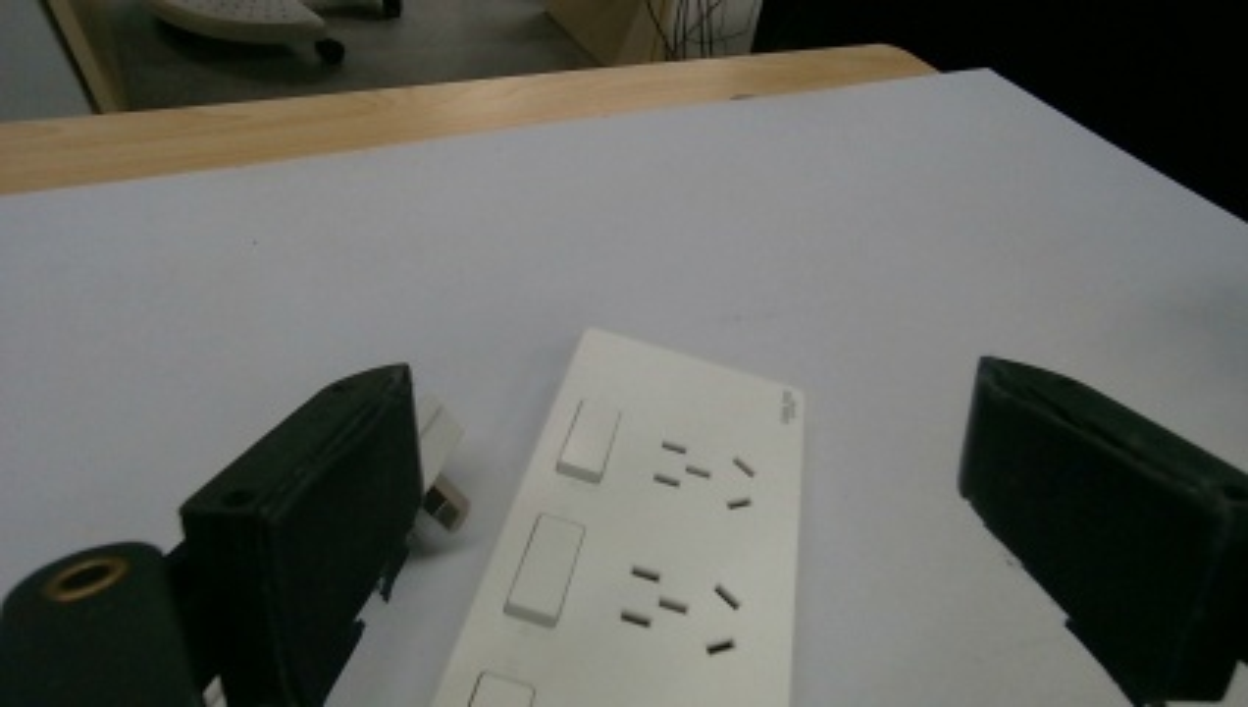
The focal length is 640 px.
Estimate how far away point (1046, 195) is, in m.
0.42
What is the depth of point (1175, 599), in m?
0.06
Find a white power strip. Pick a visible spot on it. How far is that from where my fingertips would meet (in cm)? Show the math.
Where the fingertips would meet: at (682, 390), depth ≈ 11.2 cm
White power strip: at (631, 611), depth ≈ 16.7 cm
Ahead = object depth - fingertip depth = 16.7 - 11.2 = 5.5 cm
Right of the fingertips ≈ -0.8 cm
Down from the fingertips ≈ 6.1 cm
Distance = √(ahead² + right² + down²) = √(5.5² + (-0.8)² + 6.1²) = 8.3 cm
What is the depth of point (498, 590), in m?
0.16
